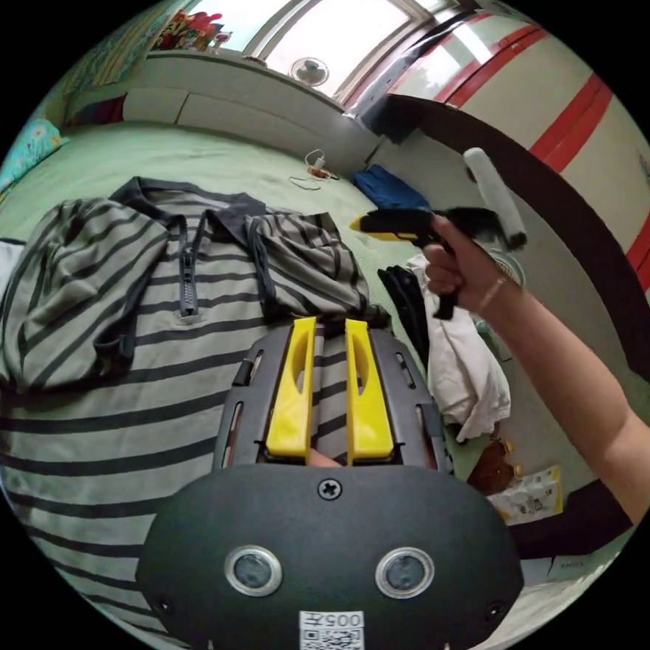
Query: How far is the spot at [458, 277] from where the picture was taken, in mm? No need to be exact. Use a full sentence.
Result: The image puts the spot at [458, 277] at a depth of 193 millimeters.
Query: I need to know which is nearer the camera, the spot at [353, 151] or the spot at [469, 396]. Use a full sentence.
Result: Looking at the spot at [353, 151] and the spot at [469, 396], what sits nearer the lens is the spot at [469, 396].
Query: Of the spot at [289, 301] and the spot at [189, 186], which has the smaller depth? Use a full sentence.
Result: For the spot at [289, 301] versus the spot at [189, 186], closer to the camera is the spot at [289, 301].
Query: What's the range from the camera to the spot at [345, 178], in mm? No need to be exact. Use a full sentence.
Result: From the look of it, the spot at [345, 178] is 1465 millimeters from the camera.
Query: Compute the depth of the spot at [226, 212] in camera coordinates. [mm] No need to be exact. Use a full sentence.
Result: The z-distance from the camera to the spot at [226, 212] is 313 millimeters.
